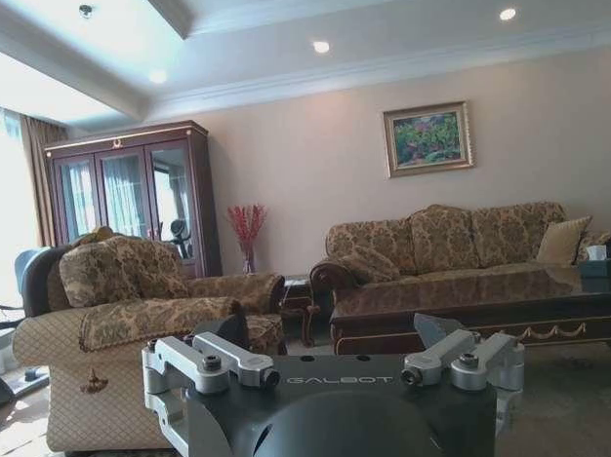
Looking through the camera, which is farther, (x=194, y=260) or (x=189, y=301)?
(x=194, y=260)

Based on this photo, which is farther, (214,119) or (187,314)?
(214,119)

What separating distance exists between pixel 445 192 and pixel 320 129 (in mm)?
1327

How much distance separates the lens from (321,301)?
2.971 metres

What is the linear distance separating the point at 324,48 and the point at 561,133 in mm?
2263

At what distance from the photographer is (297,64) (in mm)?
3591

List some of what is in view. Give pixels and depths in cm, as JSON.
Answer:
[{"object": "table", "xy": [482, 305], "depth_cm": 158.6}]

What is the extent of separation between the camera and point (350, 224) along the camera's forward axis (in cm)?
344.2

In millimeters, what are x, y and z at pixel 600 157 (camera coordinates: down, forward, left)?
(-635, 3393, -2632)

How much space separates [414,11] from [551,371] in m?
2.621

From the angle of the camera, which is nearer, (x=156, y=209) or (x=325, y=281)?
(x=325, y=281)

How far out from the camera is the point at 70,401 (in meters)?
1.612

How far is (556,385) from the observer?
1.859 metres

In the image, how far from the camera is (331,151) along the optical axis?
3719 mm

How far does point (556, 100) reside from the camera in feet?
11.330

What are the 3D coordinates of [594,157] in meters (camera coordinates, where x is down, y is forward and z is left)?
(-0.636, 3.399, -2.584)

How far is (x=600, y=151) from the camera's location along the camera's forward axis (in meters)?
3.394

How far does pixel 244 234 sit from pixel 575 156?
10.141ft
